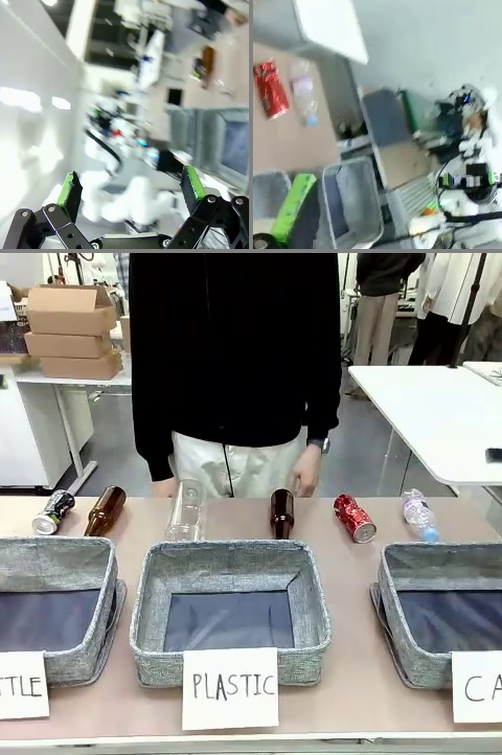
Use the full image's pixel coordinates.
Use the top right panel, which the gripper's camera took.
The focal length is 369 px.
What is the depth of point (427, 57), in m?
3.825
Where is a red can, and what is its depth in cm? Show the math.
Position in the image: (270, 91)
Edges: (261, 63), (280, 114)
Size in pixels = √((280 - 261)² + (114 - 63)²) = 54 px
Physical size ≈ 12.3 cm
Depth = focal length · physical size / size in pixels = 369 · 12.3 / 54 = 84.0 cm
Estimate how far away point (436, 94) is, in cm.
382.7
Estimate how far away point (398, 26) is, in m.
3.711
